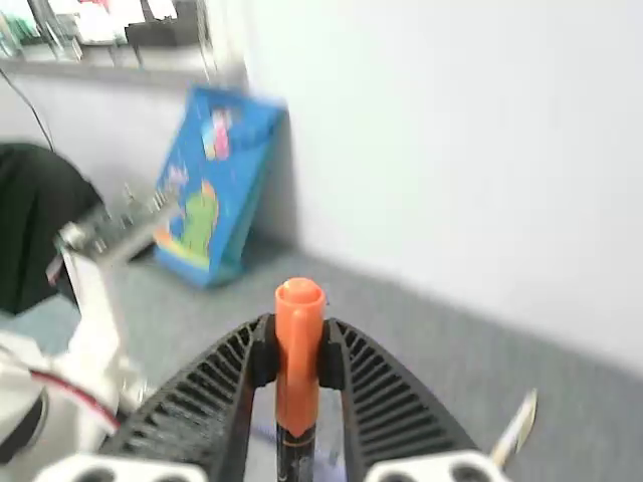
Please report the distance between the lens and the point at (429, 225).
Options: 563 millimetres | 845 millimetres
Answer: 563 millimetres
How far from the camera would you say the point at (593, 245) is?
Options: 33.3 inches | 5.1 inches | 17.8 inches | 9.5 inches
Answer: 17.8 inches
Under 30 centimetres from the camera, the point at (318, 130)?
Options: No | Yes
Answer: No
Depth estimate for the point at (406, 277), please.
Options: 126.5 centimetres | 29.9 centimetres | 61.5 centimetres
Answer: 61.5 centimetres
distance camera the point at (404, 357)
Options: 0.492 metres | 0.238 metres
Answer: 0.492 metres
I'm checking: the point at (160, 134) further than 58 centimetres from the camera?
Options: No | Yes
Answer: Yes
